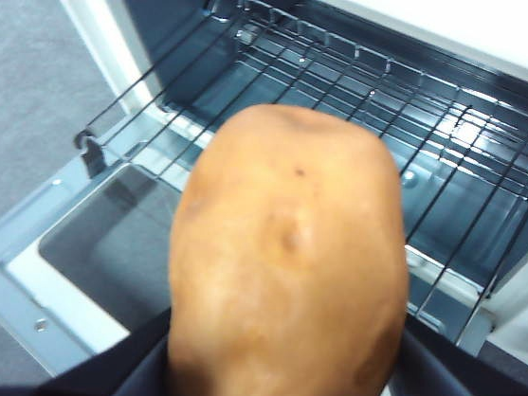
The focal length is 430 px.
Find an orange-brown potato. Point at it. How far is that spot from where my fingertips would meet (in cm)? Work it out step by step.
Where the fingertips would meet: at (290, 308), depth ~ 13.4 cm
Orange-brown potato: at (285, 275), depth ~ 8.2 cm
Ahead = object depth - fingertip depth = 8.2 - 13.4 = -5.2 cm
Right of the fingertips ~ -0.1 cm
Down from the fingertips ~ -1.7 cm
Total distance = sqrt(ahead**2 + right**2 + down**2) = sqrt((-5.2)**2 + (-0.1)**2 + (-1.7)**2) = 5.5 cm
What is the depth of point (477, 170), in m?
0.31
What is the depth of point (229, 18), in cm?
32.3
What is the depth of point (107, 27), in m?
0.27
